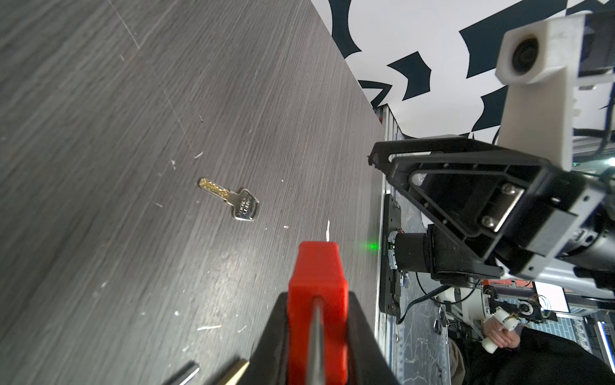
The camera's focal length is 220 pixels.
I wonder if the point at (321,293) is further away from the camera than the point at (527,357).
A) No
B) Yes

A

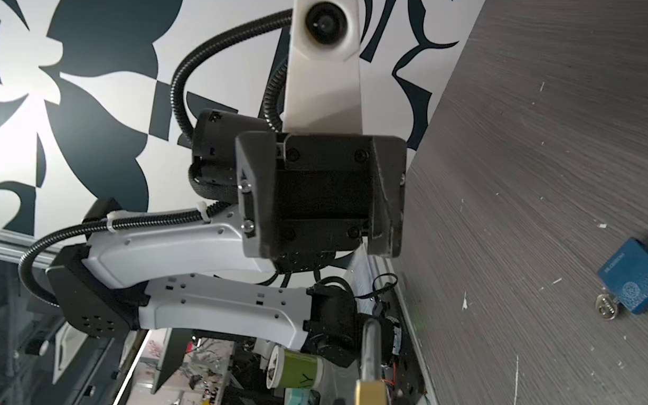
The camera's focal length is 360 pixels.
I wonder if the point at (482,347) is further away from the camera than the point at (246,140).
A) No
B) Yes

B

